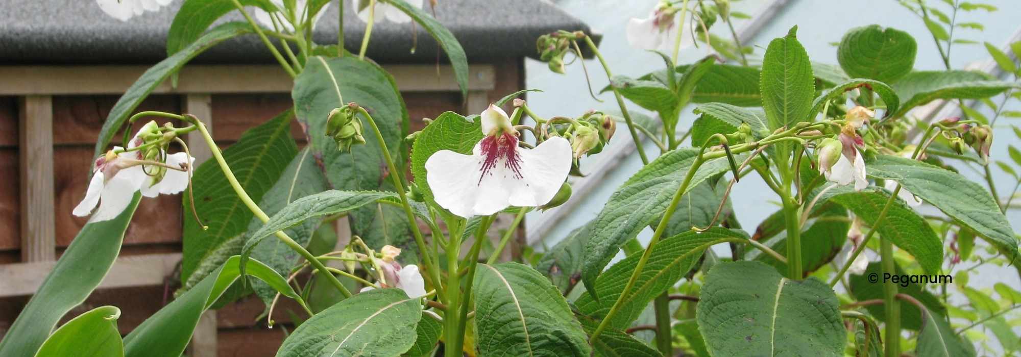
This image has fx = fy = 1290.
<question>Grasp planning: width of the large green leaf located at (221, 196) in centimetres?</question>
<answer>Approx. 4.1 cm.</answer>
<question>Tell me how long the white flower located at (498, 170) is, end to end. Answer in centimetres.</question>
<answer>Approx. 5.3 cm.</answer>
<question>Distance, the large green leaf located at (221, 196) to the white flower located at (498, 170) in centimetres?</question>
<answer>Approx. 30.2 cm.</answer>
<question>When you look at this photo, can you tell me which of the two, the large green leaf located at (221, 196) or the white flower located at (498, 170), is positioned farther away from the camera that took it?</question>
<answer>The large green leaf.</answer>
